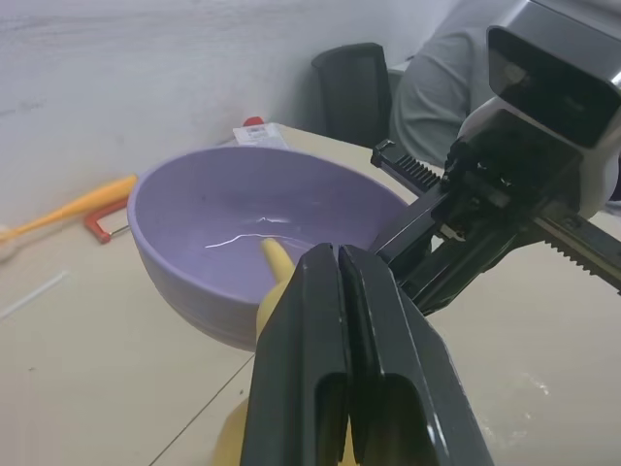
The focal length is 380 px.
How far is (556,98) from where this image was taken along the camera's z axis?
4.50 inches

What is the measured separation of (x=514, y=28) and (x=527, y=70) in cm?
1.4

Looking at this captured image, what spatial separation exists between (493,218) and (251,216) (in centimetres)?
12.7

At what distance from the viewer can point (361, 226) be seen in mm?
208

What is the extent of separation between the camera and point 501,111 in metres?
0.144

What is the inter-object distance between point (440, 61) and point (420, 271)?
2.882 ft

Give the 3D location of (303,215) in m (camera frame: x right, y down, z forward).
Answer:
(-0.002, -0.011, 0.222)

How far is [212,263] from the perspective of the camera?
192 millimetres

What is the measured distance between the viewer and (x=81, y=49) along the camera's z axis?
560 millimetres

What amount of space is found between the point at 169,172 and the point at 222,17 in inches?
27.49

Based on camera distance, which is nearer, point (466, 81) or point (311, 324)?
point (311, 324)

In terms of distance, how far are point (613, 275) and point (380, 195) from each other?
0.110 metres

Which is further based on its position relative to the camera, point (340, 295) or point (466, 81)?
point (466, 81)

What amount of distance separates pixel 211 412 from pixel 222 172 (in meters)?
0.237

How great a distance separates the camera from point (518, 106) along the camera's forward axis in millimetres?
132

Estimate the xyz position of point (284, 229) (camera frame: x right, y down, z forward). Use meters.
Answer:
(-0.012, -0.003, 0.221)

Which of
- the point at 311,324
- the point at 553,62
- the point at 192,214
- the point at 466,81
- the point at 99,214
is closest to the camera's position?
the point at 311,324

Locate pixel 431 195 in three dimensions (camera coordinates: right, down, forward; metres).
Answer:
(0.048, -0.015, 0.148)

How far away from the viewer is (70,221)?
1.878 ft

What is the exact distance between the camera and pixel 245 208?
0.216 m

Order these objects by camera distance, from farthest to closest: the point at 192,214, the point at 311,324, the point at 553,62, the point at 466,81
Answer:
the point at 466,81 → the point at 192,214 → the point at 553,62 → the point at 311,324

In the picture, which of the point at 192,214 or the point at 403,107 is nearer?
the point at 192,214

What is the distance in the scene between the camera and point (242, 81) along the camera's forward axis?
0.837m
